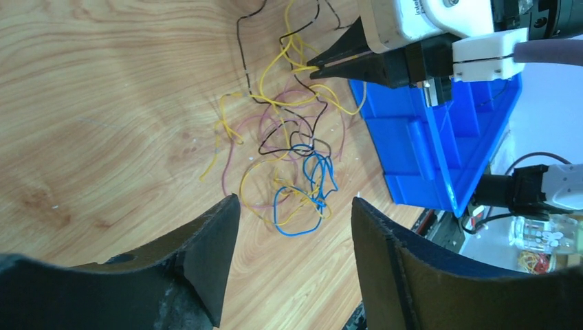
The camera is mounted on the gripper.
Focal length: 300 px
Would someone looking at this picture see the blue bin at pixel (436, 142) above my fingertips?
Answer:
Yes
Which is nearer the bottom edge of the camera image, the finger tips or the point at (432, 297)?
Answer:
The point at (432, 297)
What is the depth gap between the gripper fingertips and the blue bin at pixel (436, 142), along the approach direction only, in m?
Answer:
Approximately 0.131 m
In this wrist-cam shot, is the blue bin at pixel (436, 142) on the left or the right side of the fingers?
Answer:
Right
